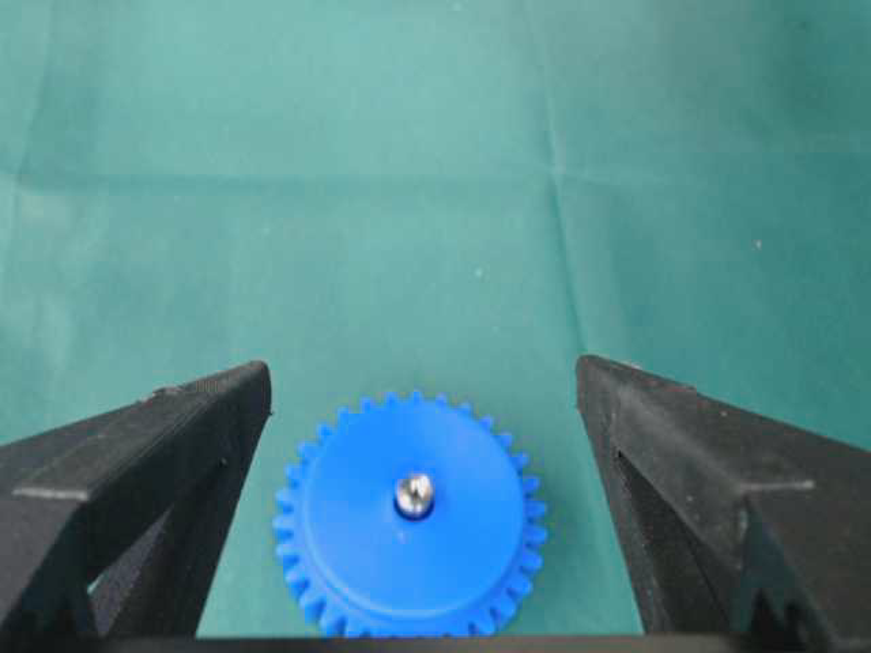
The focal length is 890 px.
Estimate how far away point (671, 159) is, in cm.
41.3
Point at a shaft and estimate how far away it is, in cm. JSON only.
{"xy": [415, 494], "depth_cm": 28.0}
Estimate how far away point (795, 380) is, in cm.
36.4
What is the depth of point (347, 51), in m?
0.43
